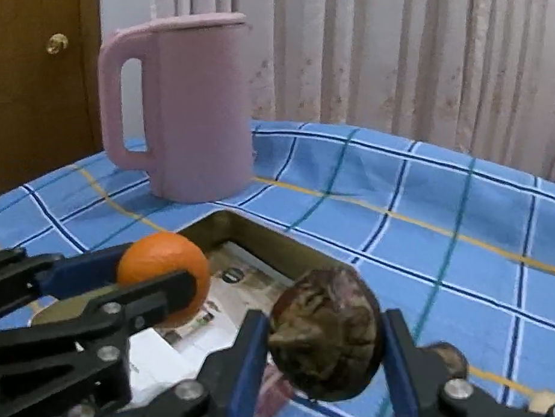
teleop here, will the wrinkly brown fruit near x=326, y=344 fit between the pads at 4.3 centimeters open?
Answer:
Yes
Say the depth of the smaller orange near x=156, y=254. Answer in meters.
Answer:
Roughly 0.157 meters
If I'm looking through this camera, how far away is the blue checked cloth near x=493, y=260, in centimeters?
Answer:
Roughly 33.8 centimeters
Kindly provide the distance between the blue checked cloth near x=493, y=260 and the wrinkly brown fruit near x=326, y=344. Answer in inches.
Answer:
Roughly 11.6 inches
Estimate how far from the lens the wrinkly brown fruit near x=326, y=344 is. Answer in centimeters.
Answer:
Roughly 9.8 centimeters
